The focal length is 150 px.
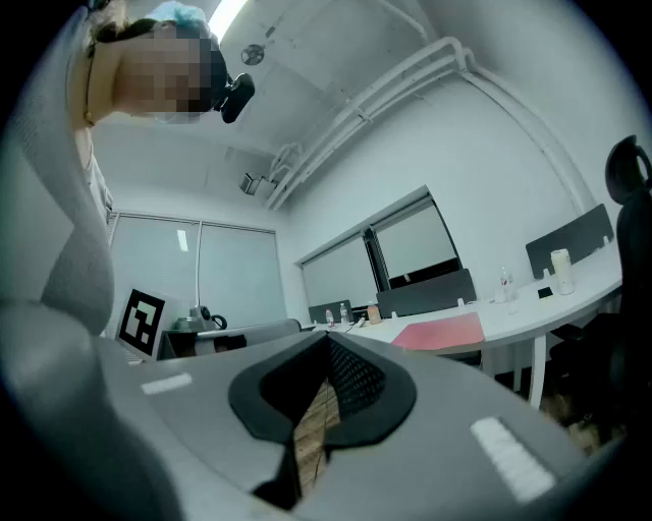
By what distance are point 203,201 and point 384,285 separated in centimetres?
261.9

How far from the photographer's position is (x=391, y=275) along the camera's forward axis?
4.896ft

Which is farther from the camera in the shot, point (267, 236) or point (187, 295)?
point (267, 236)

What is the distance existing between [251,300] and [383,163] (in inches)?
87.85

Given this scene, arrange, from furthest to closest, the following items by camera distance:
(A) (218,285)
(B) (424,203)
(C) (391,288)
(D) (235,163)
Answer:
1. (D) (235,163)
2. (A) (218,285)
3. (C) (391,288)
4. (B) (424,203)

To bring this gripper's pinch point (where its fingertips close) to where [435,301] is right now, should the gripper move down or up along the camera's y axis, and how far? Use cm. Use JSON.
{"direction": "down", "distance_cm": 27.6}

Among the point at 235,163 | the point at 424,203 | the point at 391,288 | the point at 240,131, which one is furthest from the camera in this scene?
the point at 235,163

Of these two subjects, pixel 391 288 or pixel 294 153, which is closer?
pixel 391 288

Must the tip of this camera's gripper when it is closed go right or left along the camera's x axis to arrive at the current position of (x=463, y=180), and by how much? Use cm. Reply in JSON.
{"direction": "right", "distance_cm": 104.4}

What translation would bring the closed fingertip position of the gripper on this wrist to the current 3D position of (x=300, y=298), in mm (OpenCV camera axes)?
(-430, 584, 2179)

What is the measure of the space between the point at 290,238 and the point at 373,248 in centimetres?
145.9

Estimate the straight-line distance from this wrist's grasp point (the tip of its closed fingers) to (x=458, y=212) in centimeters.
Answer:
133.7

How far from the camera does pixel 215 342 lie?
0.376 feet

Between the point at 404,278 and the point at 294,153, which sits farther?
the point at 294,153

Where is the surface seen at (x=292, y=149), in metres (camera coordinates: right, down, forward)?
(-0.476, -1.443, 1.780)

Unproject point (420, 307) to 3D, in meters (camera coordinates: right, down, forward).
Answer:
(0.706, 0.392, 1.056)

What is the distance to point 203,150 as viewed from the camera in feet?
6.258

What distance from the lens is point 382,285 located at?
5.156 feet

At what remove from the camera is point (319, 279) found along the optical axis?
2190mm

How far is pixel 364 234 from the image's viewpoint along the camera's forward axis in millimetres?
1733

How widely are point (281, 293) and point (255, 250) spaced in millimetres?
728

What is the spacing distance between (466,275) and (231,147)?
11.222 ft

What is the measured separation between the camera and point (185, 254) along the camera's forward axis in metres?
1.458

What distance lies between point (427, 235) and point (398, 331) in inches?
35.50

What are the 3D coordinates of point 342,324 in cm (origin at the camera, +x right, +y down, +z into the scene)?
(14.7, 69.9, 152.3)

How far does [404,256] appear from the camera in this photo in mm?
1406

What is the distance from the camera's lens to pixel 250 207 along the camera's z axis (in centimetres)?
224.8
